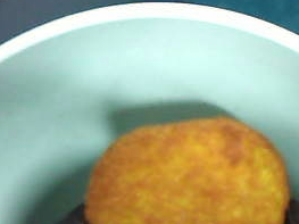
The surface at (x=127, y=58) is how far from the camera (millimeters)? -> 126 millimeters
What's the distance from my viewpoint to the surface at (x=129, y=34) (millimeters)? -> 116 millimeters
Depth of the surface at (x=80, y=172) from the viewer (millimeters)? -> 156 millimeters
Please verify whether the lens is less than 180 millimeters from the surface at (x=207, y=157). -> yes
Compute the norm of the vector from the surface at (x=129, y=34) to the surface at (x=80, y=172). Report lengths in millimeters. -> 55 millimeters
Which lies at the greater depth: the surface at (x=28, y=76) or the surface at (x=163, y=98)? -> the surface at (x=163, y=98)
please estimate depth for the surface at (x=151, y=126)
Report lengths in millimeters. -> 121 millimeters
